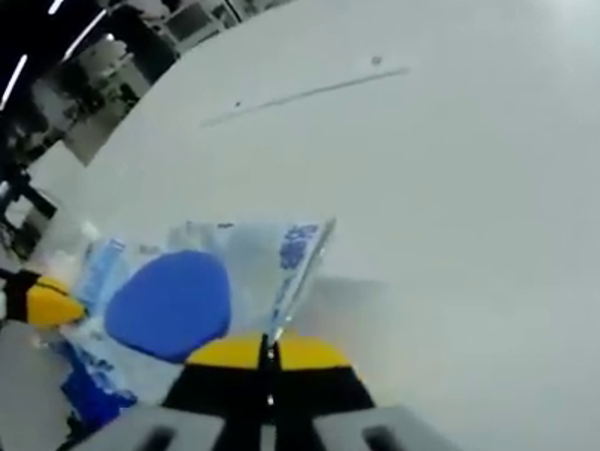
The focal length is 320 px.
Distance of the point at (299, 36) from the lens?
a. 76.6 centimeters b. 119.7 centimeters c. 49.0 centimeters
c
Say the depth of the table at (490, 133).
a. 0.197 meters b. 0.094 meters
a
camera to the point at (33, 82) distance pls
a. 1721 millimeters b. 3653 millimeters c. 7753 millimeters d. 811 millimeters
b
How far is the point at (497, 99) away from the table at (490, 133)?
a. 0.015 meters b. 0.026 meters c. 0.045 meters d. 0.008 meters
c
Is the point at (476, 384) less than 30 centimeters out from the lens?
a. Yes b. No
a
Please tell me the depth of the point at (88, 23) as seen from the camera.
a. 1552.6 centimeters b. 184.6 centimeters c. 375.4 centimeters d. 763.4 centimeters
c
